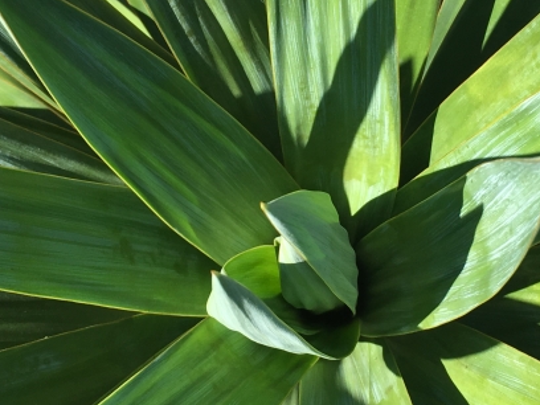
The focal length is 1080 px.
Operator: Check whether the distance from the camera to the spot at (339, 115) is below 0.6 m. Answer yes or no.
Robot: no
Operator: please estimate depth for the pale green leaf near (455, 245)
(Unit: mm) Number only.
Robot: 686
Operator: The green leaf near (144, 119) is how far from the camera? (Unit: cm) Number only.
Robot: 70.7
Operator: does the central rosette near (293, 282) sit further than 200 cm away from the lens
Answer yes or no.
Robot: no
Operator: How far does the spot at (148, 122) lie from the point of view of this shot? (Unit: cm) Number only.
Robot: 70.9
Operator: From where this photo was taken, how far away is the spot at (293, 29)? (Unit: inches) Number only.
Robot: 30.5
